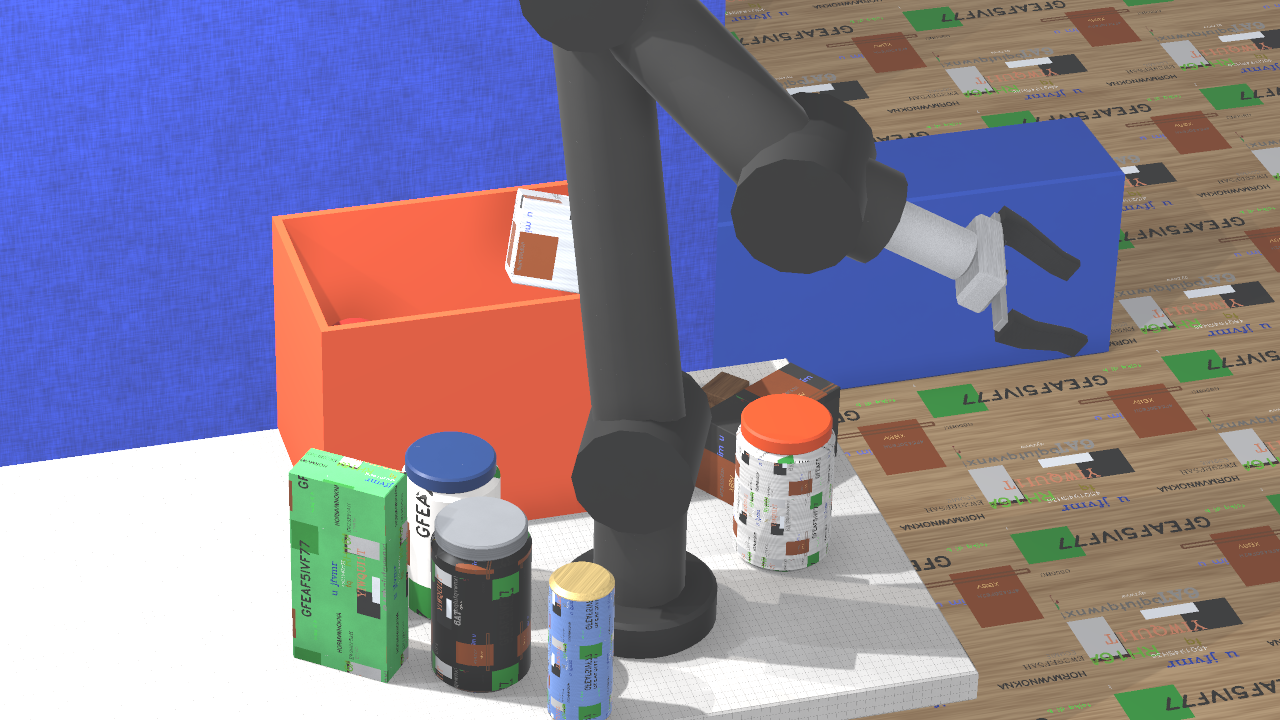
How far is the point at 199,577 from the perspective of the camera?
3607mm

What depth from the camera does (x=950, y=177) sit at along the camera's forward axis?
5.44 m

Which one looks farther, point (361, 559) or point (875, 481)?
point (875, 481)

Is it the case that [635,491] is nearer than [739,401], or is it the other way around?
[635,491]

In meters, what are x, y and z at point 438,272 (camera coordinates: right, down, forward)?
(-0.180, -0.078, 3.764)

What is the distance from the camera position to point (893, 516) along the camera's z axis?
5.26 m

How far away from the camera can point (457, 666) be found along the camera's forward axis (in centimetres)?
345.8

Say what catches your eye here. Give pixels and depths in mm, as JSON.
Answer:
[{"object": "jar", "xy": [783, 483], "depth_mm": 3578}, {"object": "box", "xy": [349, 564], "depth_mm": 3435}]

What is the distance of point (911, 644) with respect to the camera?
354.6 cm

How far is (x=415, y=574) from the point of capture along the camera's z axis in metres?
3.54

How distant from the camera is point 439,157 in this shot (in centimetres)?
400.7

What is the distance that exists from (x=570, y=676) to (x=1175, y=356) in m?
2.34

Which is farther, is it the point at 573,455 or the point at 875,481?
the point at 875,481

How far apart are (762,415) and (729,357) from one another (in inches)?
72.45

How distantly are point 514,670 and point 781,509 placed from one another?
11.23 inches

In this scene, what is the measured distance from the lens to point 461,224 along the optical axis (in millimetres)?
3745

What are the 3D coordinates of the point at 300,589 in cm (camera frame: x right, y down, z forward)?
(-27.9, 18.9, 347.0)

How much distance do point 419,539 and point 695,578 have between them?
23.7 cm
